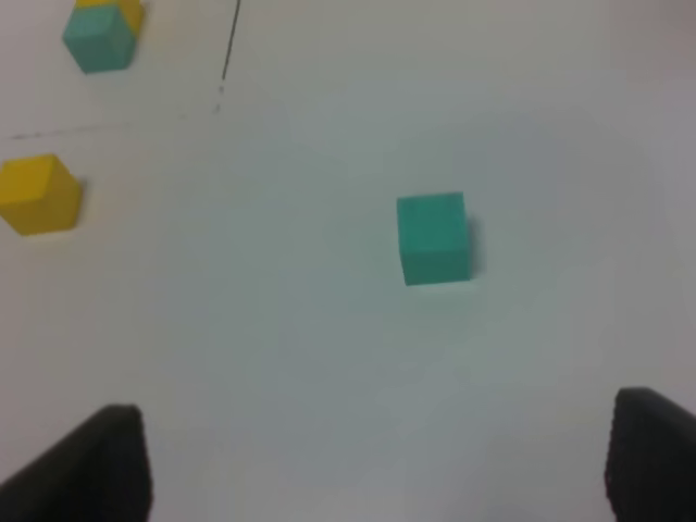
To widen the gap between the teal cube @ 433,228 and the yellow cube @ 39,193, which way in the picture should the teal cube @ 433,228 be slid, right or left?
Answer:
right
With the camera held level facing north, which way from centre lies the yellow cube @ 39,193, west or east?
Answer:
west
